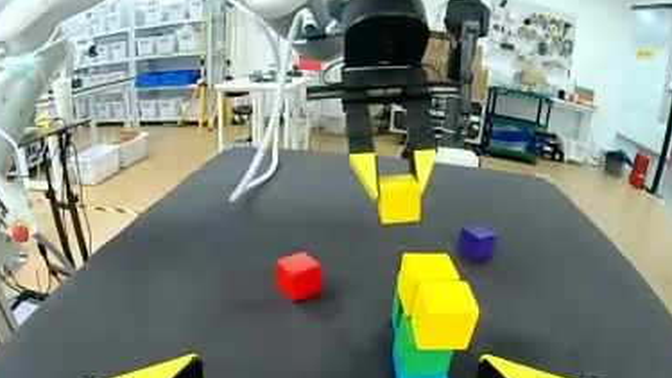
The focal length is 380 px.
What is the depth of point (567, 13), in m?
3.577
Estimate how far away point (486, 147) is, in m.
3.839
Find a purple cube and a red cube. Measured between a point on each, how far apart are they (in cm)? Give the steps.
Purple cube: at (475, 240), depth ≈ 40.6 cm
Red cube: at (296, 273), depth ≈ 32.0 cm
Difference in the image plane ≈ 18.6 cm
Depth difference = 40.6 − 32.0 = 8.6 cm
Straight-line distance = √(difference in the image plane² + depth difference²) = √(18.6² + 8.6²) = 20.5 cm
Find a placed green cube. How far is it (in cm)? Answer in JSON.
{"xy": [416, 362], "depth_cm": 21.7}
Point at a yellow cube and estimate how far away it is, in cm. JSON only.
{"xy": [443, 317], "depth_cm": 19.5}
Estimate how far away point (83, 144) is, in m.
3.164
